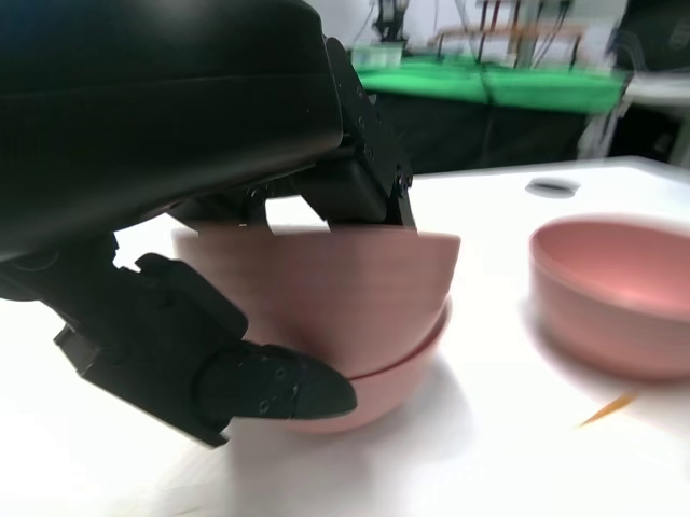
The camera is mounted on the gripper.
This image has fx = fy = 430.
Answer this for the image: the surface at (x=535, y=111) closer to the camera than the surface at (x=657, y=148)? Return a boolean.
True
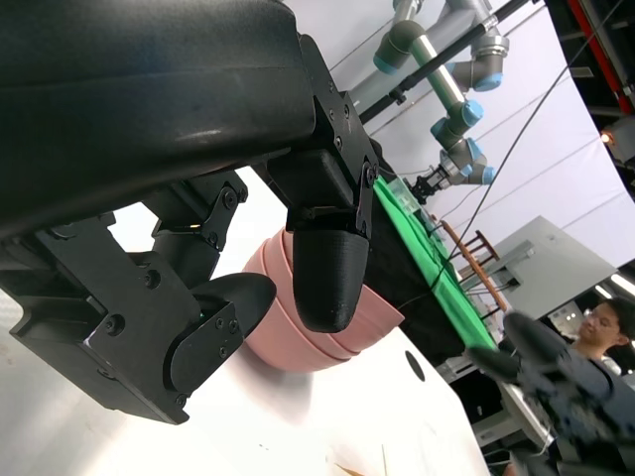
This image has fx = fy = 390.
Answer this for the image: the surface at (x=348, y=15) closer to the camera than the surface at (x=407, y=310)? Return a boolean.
False
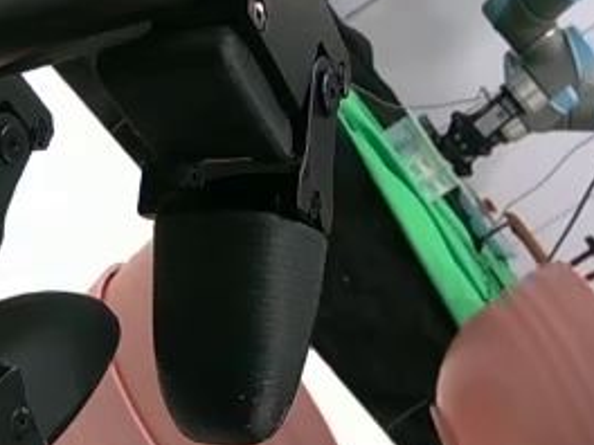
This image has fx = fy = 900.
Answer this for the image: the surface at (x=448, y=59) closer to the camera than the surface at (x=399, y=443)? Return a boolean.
False
